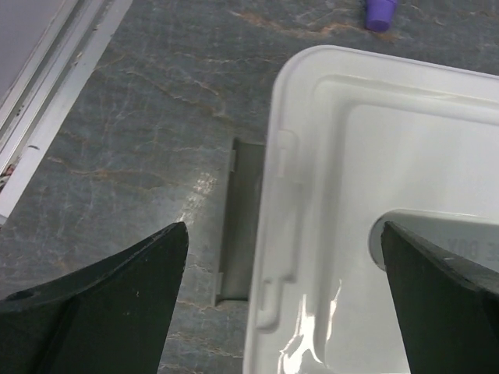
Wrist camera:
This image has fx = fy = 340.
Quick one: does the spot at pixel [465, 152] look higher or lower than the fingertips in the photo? higher
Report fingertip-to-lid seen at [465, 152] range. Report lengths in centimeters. roughly 12.6 centimetres
